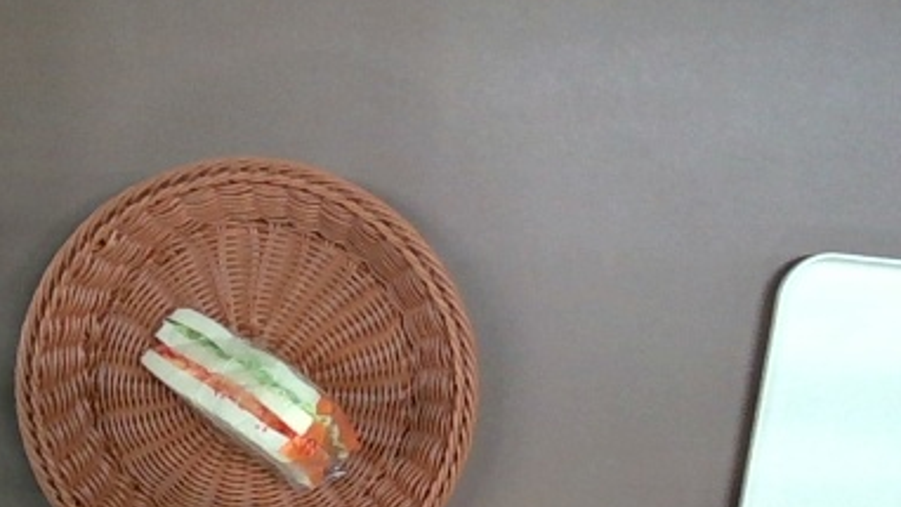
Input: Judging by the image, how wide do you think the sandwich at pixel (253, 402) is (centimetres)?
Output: Approx. 5.6cm.
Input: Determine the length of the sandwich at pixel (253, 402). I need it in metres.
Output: Approx. 0.150m.
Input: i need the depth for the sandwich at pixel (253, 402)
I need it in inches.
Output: Approx. 22.7in.
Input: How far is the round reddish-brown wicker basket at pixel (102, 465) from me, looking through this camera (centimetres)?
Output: Approx. 61.4cm.
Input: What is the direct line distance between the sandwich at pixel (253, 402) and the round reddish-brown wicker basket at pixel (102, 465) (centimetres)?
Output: Approx. 12.0cm.
